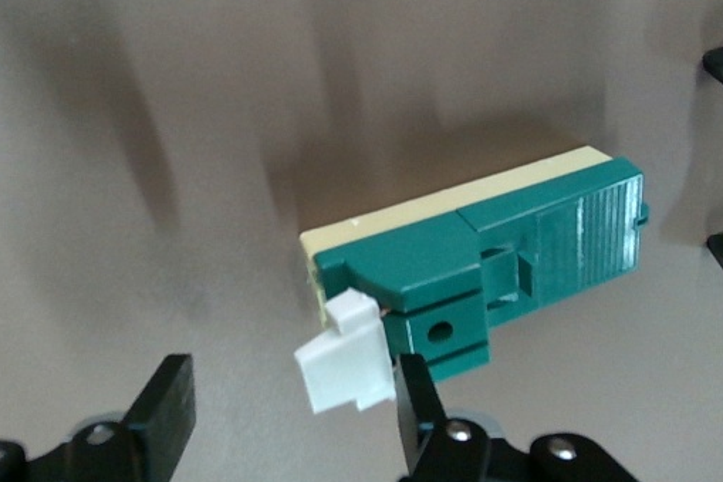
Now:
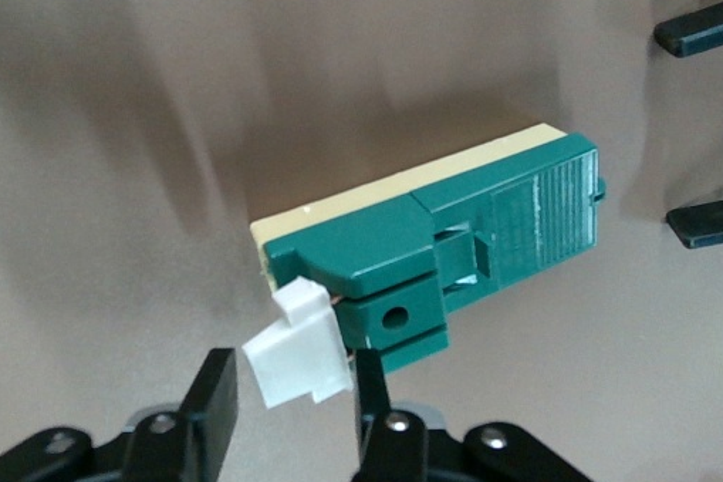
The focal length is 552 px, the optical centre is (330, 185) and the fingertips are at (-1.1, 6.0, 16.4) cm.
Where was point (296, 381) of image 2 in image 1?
[343, 388]
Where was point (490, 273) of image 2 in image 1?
[532, 292]
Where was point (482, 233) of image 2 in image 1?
[525, 253]
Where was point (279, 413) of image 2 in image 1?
[318, 417]
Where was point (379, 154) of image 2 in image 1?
[428, 170]
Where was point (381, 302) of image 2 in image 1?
[427, 316]
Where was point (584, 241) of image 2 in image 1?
[625, 263]
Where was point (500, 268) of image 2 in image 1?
[542, 287]
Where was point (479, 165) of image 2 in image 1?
[525, 186]
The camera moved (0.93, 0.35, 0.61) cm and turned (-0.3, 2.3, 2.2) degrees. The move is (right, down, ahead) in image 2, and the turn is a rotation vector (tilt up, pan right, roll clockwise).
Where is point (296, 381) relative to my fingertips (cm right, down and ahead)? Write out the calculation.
Same point in image 1: (343, 388)
Lens distortion: small
With the camera's turn undone = (343, 388) rotated by (0.3, -2.3, -2.2) degrees = (329, 384)
Shift in x = 329 - 296 = 33 px
Pixels from centre = 329 - 330 = -1 px
Depth = (focal length * move right - pixels from centre * move ahead) / shift = (552 * 0.93 - (-1) * 0.61) / 33 = (513.36 - (-0.61)) / 33 = 513.97 / 33 = 15.6 cm
Right of the camera = (x - centre x) * depth / focal length = (296 - 330) * 15.6 / 552 = -1.0 cm
Down from the camera = (y - centre y) * depth / focal length = (381 - 185) * 15.6 / 552 = 5.5 cm
From the fingertips = (right, down, depth) - fingertips = (-1.0, 5.5, 15.6) - (-1.1, 6.0, 16.4) = (0.1, -0.5, -0.8) cm
Is that point where the fingertips would close? yes
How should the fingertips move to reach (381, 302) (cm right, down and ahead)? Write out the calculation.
Same point in image 1: (427, 316)
Lens distortion: small
With the camera's turn undone = (427, 316) rotated by (0.3, -2.3, -2.2) degrees = (409, 309)
Shift in x = 409 - 381 = 28 px
Pixels from centre = 409 - 330 = 79 px
Depth = (focal length * move right - pixels from centre * move ahead) / shift = (552 * 0.93 - 79 * 0.61) / 28 = (513.36 - 48.19) / 28 = 465.17 / 28 = 16.6 cm
Right of the camera = (x - centre x) * depth / focal length = (381 - 330) * 16.6 / 552 = 1.5 cm
Down from the camera = (y - centre y) * depth / focal length = (302 - 185) * 16.6 / 552 = 3.5 cm
From the fingertips = (right, down, depth) - fingertips = (1.5, 3.5, 16.6) - (-1.1, 6.0, 16.4) = (2.6, -2.5, 0.2) cm
Is that point where the fingertips would close? no
